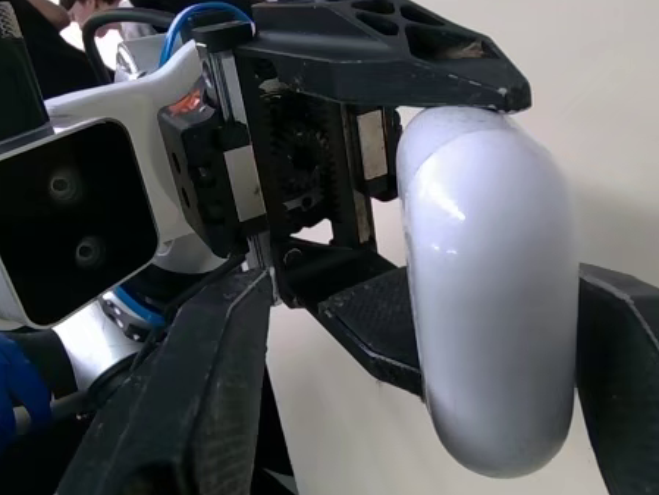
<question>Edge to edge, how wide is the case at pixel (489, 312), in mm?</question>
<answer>approx. 21 millimeters</answer>
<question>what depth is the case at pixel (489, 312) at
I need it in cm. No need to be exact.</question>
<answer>approx. 7 centimeters</answer>
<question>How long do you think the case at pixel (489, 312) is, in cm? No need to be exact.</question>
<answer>approx. 5 centimeters</answer>
